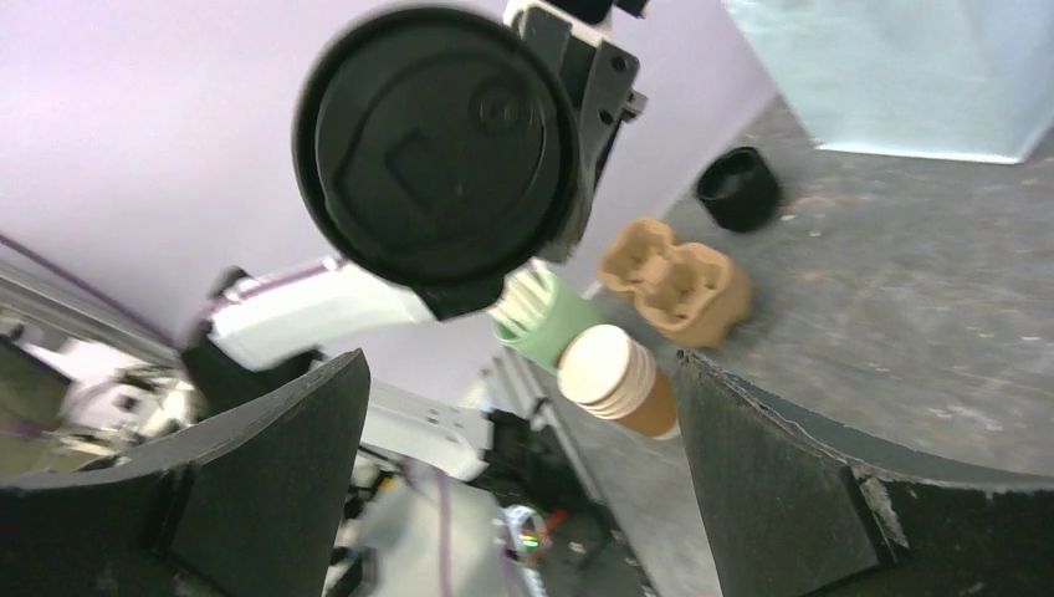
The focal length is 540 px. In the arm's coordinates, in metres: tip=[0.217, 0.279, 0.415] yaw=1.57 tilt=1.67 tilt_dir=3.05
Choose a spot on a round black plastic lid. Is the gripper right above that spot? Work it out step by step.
Round black plastic lid: at (436, 137)
Where the gripper would land: below the picture
Offset right in the picture ~ 0.012 m
Offset up in the picture ~ 0.045 m
Picture right, in the arm's axes = (cos(yaw), sin(yaw)) = (cos(1.57), sin(1.57)) = (0.001, 1.000)
Picture up, in the arm's axes = (-sin(yaw), cos(yaw)) = (-1.000, 0.001)
Move = offset right * picture right + offset up * picture up = 0.012 * (0.001, 1.000) + 0.045 * (-1.000, 0.001) = (-0.045, 0.012) m
New position = tip + move = (0.217, 0.279) + (-0.045, 0.012) = (0.172, 0.291) m
Distance to move = sqrt((-0.045)**2 + 0.012**2) = 0.047 m
Lined up (within 0.02 m)? 0.047 >= 0.02, so no
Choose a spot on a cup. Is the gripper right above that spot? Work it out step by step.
Cup: at (613, 379)
Where the gripper would land: below the picture
Offset right in the picture ~ -0.138 m
Offset up in the picture ~ 0.225 m
Picture right, in the arm's axes = (cos(yaw), sin(yaw)) = (cos(1.57), sin(1.57)) = (0.001, 1.000)
Picture up, in the arm's axes = (-sin(yaw), cos(yaw)) = (-1.000, 0.001)
Move = offset right * picture right + offset up * picture up = -0.138 * (0.001, 1.000) + 0.225 * (-1.000, 0.001) = (-0.225, -0.138) m
New position = tip + move = (0.217, 0.279) + (-0.225, -0.138) = (-0.008, 0.141) m
Distance to move = sqrt((-0.225)**2 + (-0.138)**2) = 0.264 m
Lined up (within 0.02 m)? 0.264 >= 0.02, so no
